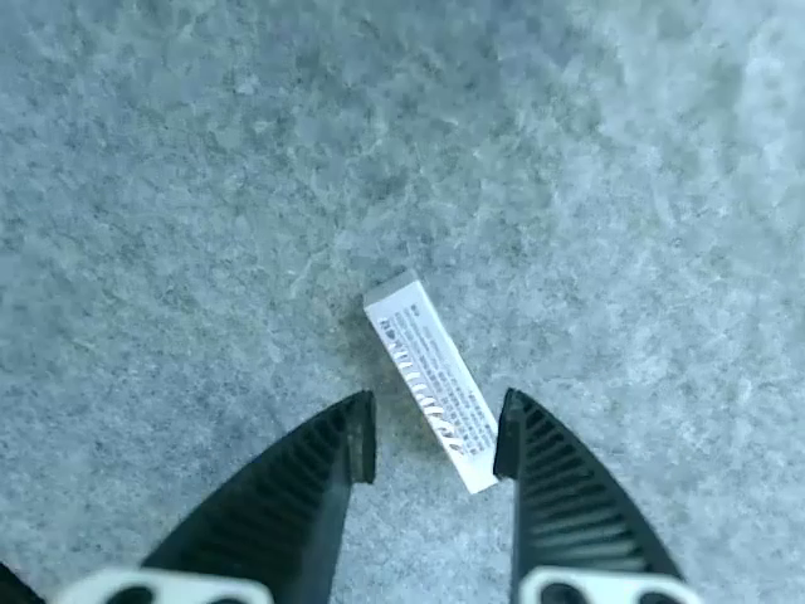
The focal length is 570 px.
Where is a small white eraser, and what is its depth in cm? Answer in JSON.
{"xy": [428, 375], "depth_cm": 14.2}
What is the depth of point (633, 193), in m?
0.148
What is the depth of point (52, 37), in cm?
13.4
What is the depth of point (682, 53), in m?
0.140
